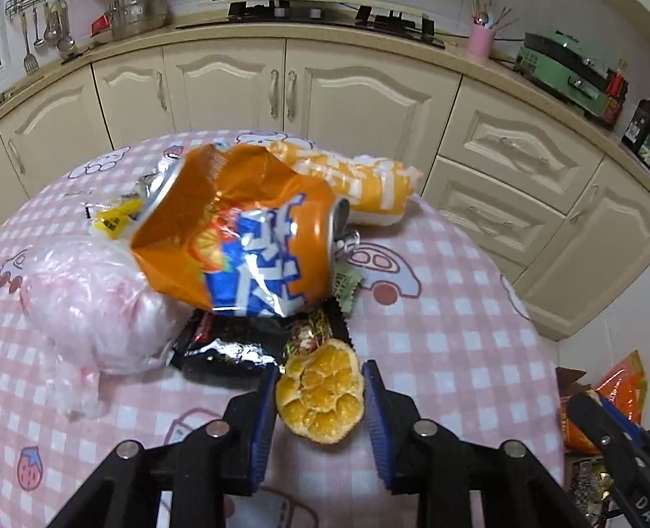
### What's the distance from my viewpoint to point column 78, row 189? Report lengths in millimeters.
231 millimeters

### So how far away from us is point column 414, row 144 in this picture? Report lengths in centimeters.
68.4 centimeters

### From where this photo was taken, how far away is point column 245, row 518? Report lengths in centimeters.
9.5 centimeters

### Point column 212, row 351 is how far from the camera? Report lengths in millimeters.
132 millimeters

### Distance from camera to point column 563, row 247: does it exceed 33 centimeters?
Yes

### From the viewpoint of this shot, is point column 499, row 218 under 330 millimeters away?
No

